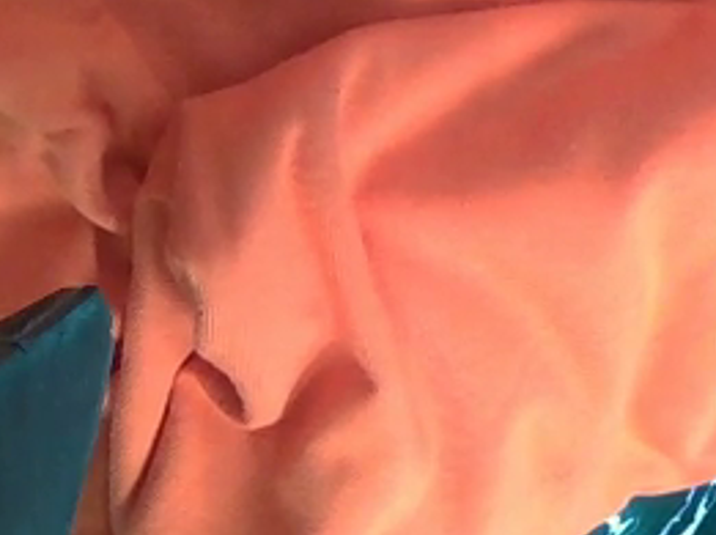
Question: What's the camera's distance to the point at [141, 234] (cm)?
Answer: Around 16.4cm.

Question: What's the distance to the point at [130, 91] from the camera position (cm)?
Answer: About 16.3cm.

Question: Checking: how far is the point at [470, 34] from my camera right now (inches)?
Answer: Approximately 6.7in.

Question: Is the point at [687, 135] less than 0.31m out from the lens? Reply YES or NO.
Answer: YES

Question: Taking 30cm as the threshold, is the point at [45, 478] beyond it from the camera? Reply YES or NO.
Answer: NO

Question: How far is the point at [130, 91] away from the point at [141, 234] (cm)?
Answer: It's about 2.2cm.

